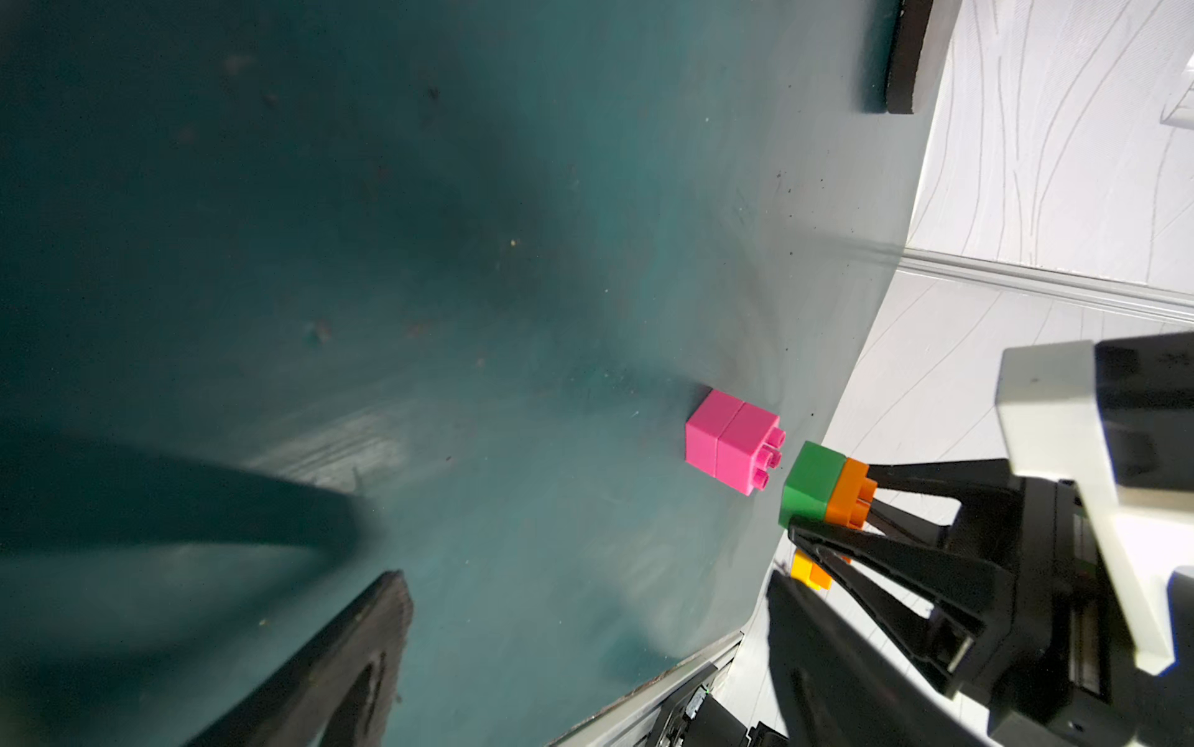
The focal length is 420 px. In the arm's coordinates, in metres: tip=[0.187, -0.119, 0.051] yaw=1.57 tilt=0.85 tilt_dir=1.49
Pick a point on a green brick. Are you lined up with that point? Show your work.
Green brick: at (818, 465)
Going straight down, the gripper lands at: (480, 496)
Error right in the image: about 0.143 m
Error up in the image: about -0.053 m, after correcting for the viewing angle (in raw pixels, the point is above the landing spot)
Image right, in the arm's axes = (cos(yaw), sin(yaw)) = (cos(1.57), sin(1.57)) = (0.001, 1.000)
Image up, in the arm's axes = (-sin(yaw), cos(yaw)) = (-1.000, 0.001)
Move = error right * image right + error up * image up = 0.143 * (0.001, 1.000) + (-0.053) * (-1.000, 0.001) = (0.053, 0.143) m
New position = tip + move = (0.187, -0.119) + (0.053, 0.143) = (0.240, 0.024) m
Length of the move = sqrt(0.053^2 + 0.143^2) = 0.153 m
Lined up (within 0.02 m)? 0.153 >= 0.02, so no
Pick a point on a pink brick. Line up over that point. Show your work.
Pink brick: at (719, 408)
Going straight down, the gripper lands at: (480, 496)
Error right in the image: about 0.133 m
Error up in the image: about -0.040 m, after correcting for the viewing angle (in raw pixels, the point is above the landing spot)
Image right, in the arm's axes = (cos(yaw), sin(yaw)) = (cos(1.57), sin(1.57)) = (0.001, 1.000)
Image up, in the arm's axes = (-sin(yaw), cos(yaw)) = (-1.000, 0.001)
Move = error right * image right + error up * image up = 0.133 * (0.001, 1.000) + (-0.040) * (-1.000, 0.001) = (0.040, 0.133) m
New position = tip + move = (0.187, -0.119) + (0.040, 0.133) = (0.227, 0.014) m
Length of the move = sqrt(0.040^2 + 0.133^2) = 0.139 m
Lined up already (within 0.02 m)? 0.139 >= 0.02, so no
